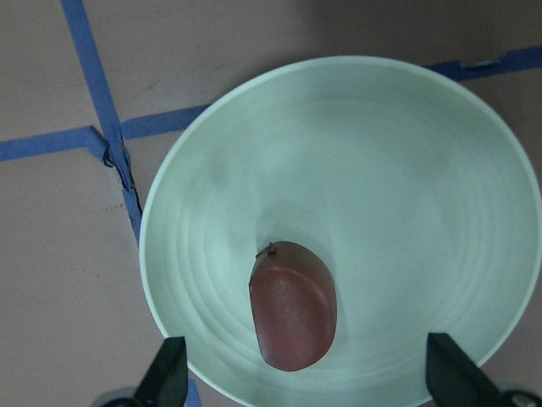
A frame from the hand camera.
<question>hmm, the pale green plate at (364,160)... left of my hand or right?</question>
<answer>Right.</answer>
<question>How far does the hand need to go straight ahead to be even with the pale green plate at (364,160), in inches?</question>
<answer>1.9 inches.</answer>
